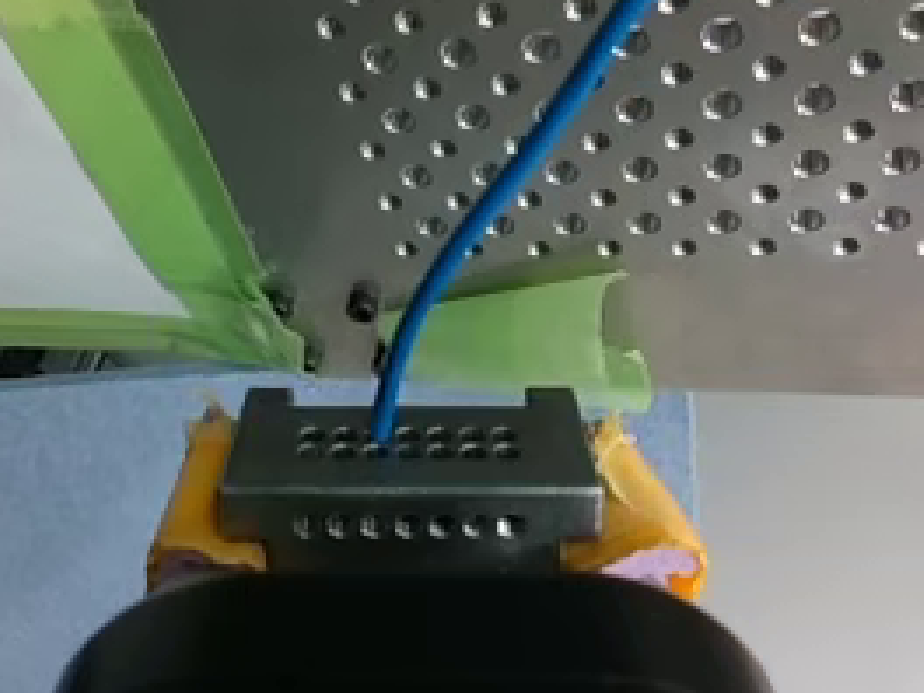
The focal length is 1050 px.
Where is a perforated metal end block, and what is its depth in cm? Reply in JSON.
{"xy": [460, 498], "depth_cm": 11.1}
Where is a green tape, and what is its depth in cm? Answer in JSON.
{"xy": [512, 341], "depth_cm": 32.8}
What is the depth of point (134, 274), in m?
0.363
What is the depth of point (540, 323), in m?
0.320
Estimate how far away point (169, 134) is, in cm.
30.0
